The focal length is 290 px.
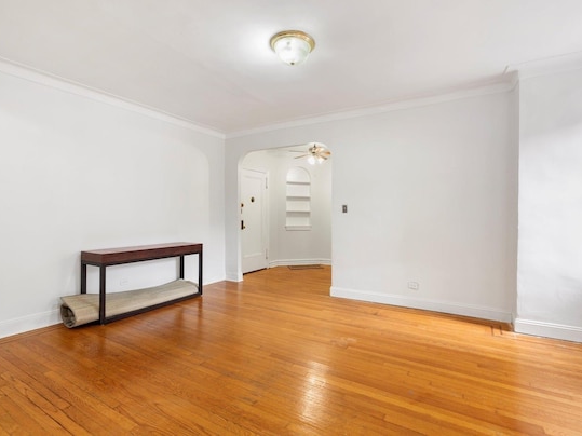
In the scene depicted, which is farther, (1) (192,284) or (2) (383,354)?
(1) (192,284)

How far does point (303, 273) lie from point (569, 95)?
189 inches

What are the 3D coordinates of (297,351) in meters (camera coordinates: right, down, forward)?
(0.07, 1.20, 2.59)

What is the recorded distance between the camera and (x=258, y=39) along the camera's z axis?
2440mm

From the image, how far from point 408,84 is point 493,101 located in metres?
1.01

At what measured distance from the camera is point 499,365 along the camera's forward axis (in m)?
2.23

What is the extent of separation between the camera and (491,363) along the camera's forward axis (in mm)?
2266

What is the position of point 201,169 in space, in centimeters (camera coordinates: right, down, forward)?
(-152, -82, 509)

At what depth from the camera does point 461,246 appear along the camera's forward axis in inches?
132

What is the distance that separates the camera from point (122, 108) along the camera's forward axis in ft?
13.1

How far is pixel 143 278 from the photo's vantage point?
4.25 meters

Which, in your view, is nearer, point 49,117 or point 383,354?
point 383,354

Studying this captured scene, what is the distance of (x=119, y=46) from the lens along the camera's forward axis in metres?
2.66

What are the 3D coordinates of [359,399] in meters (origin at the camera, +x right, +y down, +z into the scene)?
(0.46, 1.21, 1.88)

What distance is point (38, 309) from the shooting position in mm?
3297

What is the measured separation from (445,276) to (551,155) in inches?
66.9

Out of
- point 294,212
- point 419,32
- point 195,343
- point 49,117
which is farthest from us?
point 294,212

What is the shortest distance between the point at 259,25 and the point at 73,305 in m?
3.34

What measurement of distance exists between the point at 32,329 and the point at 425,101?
518cm

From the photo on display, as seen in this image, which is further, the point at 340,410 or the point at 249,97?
the point at 249,97

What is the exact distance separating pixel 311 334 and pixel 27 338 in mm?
2791

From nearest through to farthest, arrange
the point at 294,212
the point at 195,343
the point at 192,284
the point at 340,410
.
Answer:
the point at 340,410 < the point at 195,343 < the point at 192,284 < the point at 294,212

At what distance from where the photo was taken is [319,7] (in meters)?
2.02
